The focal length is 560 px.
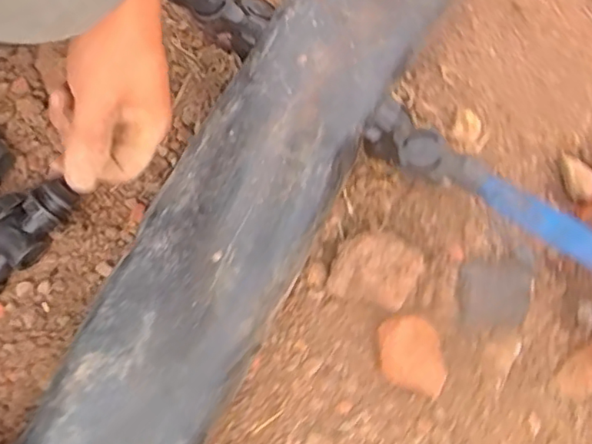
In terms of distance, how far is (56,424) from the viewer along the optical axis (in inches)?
12.91

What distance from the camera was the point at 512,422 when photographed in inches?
16.18

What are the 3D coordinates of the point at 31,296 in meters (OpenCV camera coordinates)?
(-0.204, 0.058, 0.436)

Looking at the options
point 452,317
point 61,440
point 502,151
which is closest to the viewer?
point 61,440

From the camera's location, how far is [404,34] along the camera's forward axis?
389mm

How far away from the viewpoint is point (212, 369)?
0.34m

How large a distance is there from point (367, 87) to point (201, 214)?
13.8cm

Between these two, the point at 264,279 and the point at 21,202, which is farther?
the point at 21,202

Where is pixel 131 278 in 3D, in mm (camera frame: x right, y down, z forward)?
(-103, 36, 355)

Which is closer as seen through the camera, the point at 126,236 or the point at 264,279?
the point at 264,279

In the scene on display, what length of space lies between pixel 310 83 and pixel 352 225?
11.3cm

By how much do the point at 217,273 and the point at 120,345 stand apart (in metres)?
0.07

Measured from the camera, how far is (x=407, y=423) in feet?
1.31

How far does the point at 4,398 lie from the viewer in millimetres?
407

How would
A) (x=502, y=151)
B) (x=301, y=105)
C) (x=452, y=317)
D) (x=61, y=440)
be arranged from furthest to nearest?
(x=502, y=151) → (x=452, y=317) → (x=301, y=105) → (x=61, y=440)

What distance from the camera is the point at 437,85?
0.48 metres

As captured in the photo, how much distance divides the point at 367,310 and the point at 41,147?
0.29 meters

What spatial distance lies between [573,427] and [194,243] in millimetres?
303

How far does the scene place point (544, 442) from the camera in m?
0.41

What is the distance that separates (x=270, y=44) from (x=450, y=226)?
187mm

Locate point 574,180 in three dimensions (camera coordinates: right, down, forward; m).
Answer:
(0.226, -0.034, 0.457)

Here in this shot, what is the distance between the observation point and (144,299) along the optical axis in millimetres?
352

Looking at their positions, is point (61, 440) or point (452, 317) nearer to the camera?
point (61, 440)
